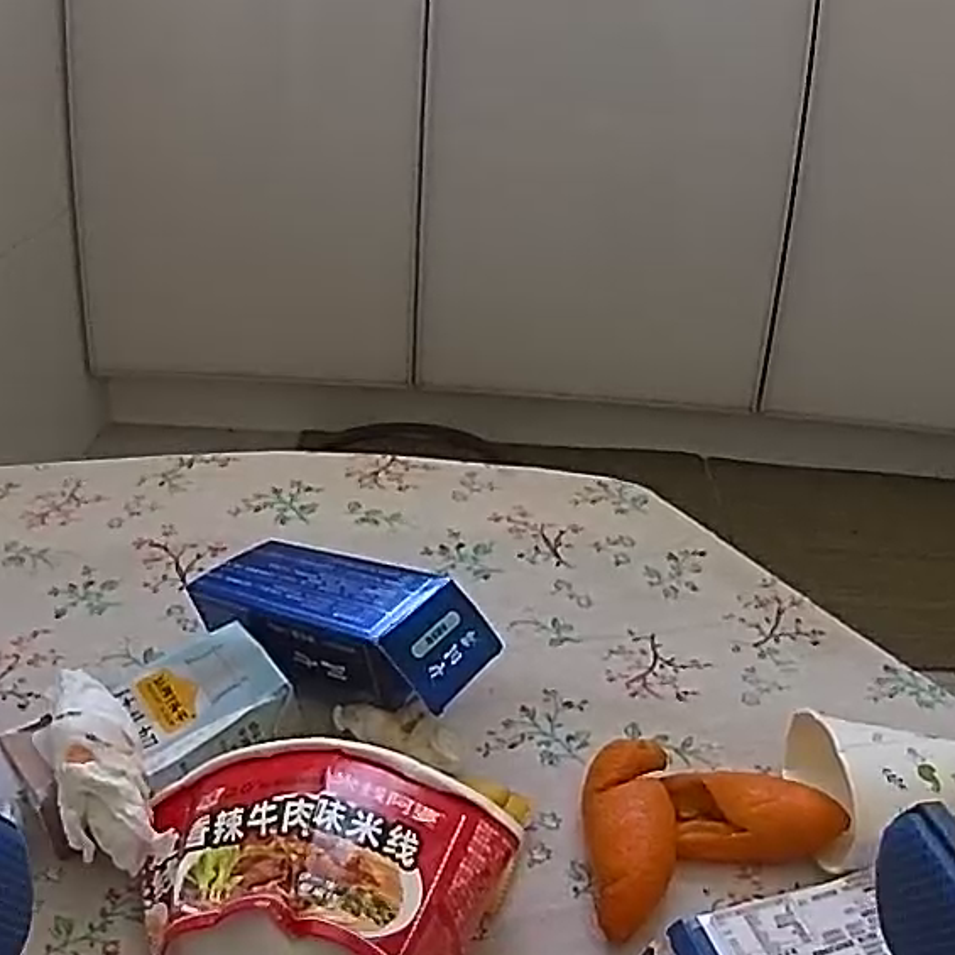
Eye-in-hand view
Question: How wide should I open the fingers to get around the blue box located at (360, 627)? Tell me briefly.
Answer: Around 63 millimetres across.

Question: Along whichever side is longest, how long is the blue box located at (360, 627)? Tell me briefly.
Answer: Roughly 141 millimetres.

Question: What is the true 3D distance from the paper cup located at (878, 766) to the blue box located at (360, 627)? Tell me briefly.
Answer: I'd say 217 millimetres.

